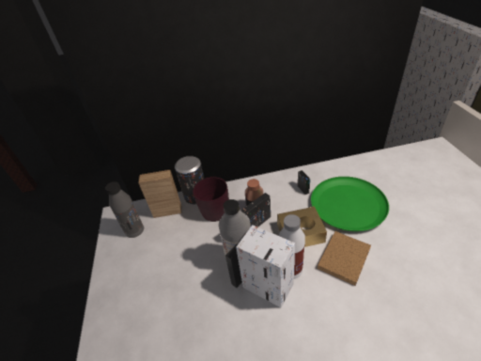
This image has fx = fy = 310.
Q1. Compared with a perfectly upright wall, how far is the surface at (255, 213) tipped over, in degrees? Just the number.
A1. 1

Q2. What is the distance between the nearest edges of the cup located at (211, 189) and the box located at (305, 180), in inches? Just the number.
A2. 8

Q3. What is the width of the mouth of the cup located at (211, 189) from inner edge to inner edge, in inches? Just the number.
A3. 3

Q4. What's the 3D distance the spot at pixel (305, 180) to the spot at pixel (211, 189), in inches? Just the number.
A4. 10

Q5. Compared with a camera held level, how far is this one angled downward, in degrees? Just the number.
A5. 42

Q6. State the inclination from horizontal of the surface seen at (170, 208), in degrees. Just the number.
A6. 90

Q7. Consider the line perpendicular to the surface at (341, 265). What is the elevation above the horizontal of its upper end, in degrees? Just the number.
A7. 90

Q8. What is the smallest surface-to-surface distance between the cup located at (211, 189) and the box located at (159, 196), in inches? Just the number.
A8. 2

